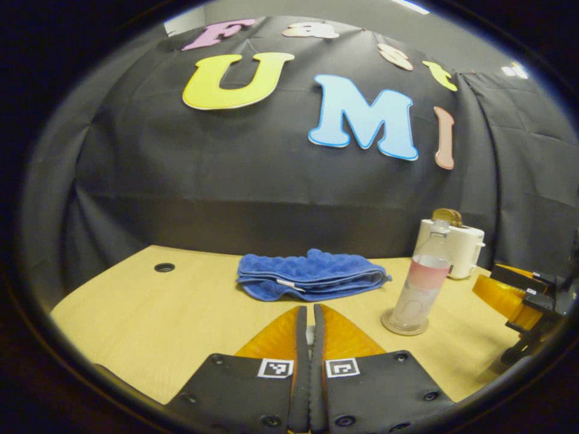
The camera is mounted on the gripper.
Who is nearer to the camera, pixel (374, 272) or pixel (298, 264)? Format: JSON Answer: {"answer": "pixel (374, 272)"}
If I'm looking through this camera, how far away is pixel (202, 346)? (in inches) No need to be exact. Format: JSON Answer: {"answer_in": 8}
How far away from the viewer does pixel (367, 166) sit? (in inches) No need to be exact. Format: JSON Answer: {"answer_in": 21}
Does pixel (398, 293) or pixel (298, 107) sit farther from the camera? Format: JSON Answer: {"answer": "pixel (298, 107)"}
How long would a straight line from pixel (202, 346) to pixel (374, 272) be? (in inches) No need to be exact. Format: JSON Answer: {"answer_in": 15}
